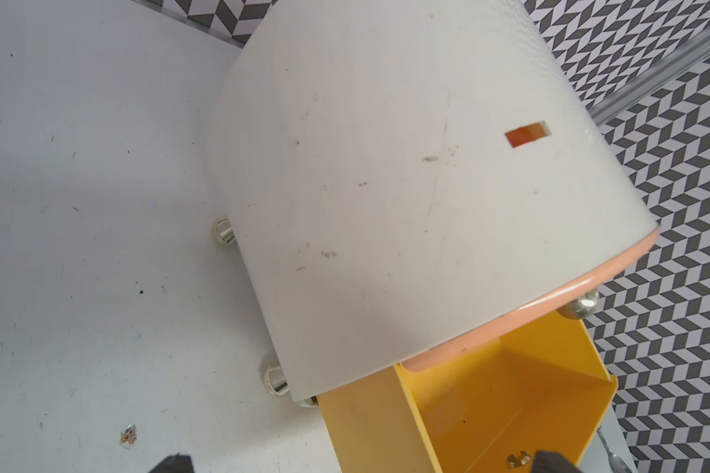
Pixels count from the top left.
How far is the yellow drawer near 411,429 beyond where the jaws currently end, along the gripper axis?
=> About 4.3 centimeters, forward only.
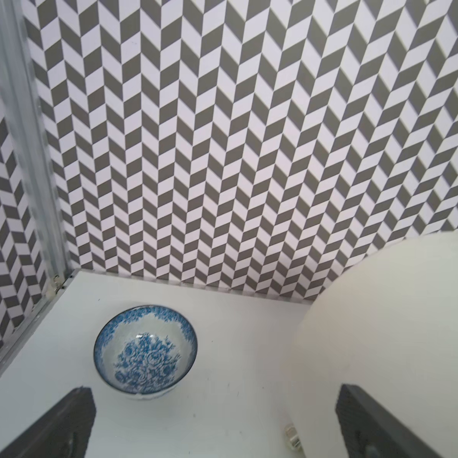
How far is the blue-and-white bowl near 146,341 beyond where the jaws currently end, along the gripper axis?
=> About 20.4 centimeters, forward only.
